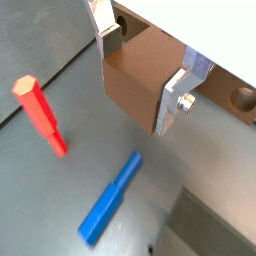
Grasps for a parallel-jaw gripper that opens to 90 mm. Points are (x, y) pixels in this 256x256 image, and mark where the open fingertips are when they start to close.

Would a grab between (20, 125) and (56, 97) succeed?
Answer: Yes

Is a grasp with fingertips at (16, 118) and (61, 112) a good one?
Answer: Yes

